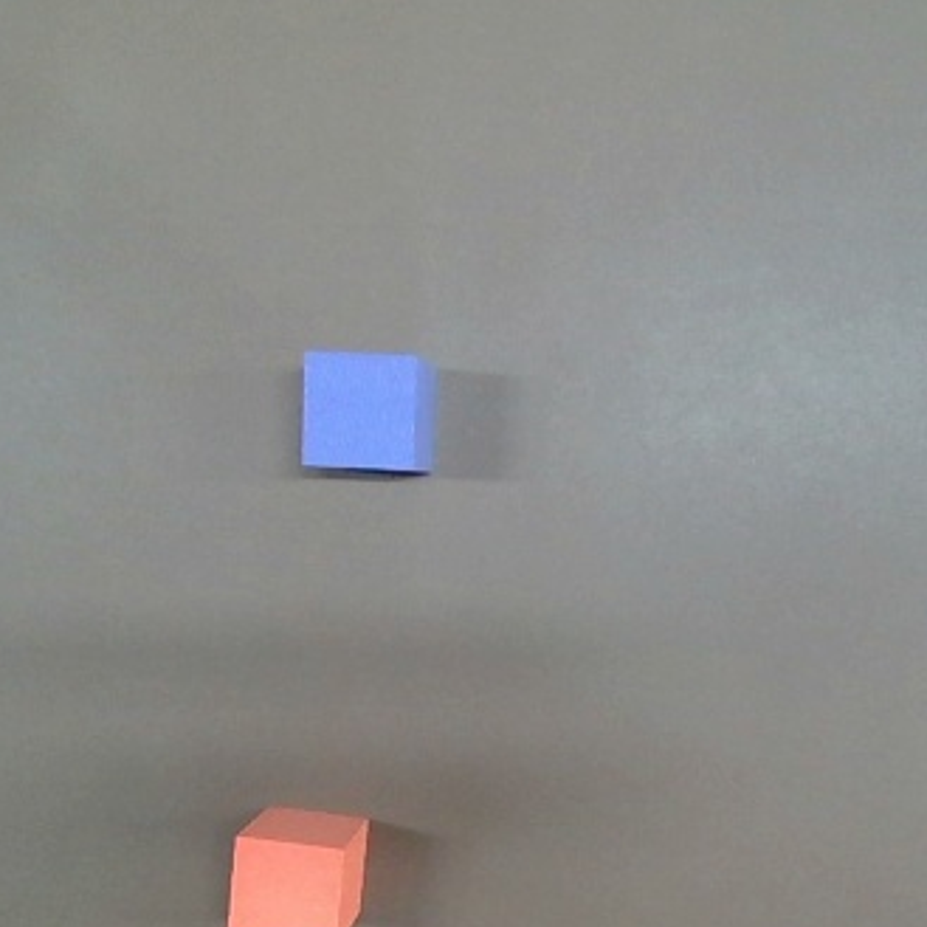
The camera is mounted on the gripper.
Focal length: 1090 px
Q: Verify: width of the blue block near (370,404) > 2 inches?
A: Yes
